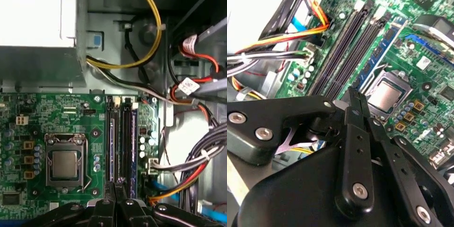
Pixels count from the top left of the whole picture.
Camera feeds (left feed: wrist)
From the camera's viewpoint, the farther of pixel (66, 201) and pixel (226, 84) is pixel (66, 201).
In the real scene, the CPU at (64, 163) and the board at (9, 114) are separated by 3.6 inches, point to point.
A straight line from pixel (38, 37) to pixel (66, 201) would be 8.1 inches long.
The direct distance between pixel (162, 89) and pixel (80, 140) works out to 5.0 inches.
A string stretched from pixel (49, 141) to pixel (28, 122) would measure 1.4 inches.
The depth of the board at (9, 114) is 8.9 inches.
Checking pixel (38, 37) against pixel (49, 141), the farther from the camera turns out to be pixel (49, 141).
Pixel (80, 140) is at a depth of 9.1 inches.
